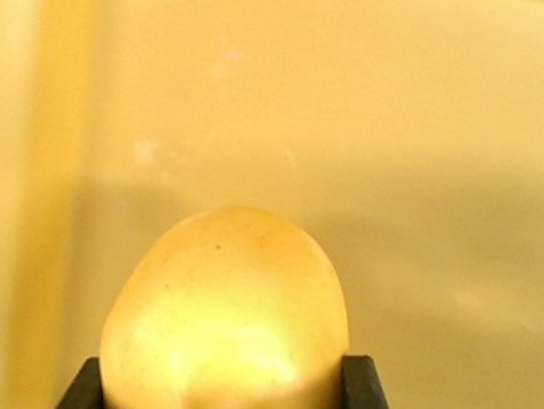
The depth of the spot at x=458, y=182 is 22.5cm.
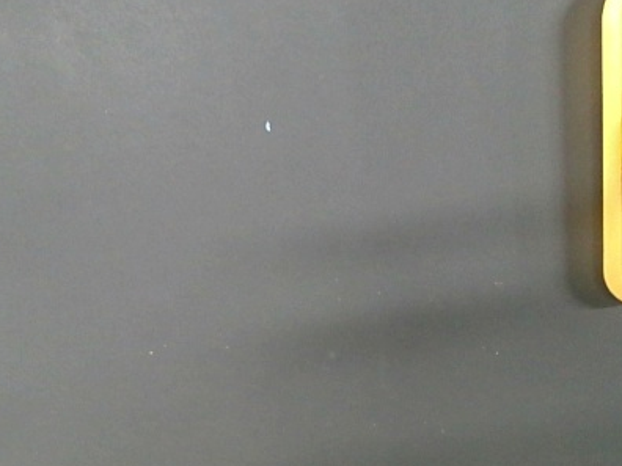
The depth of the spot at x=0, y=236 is 49.9cm.
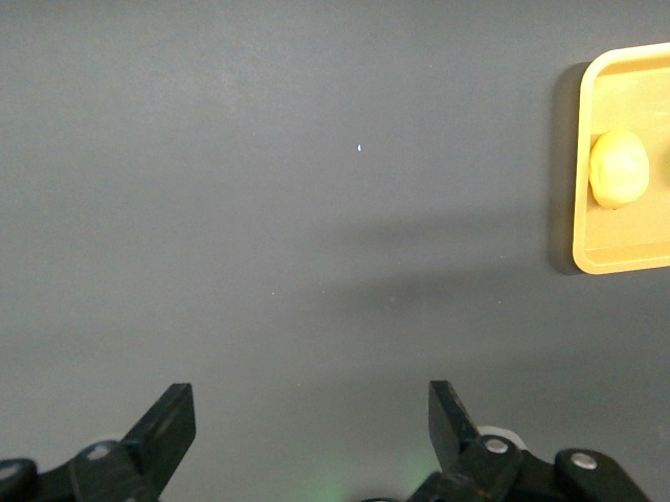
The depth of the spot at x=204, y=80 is 46.9cm.
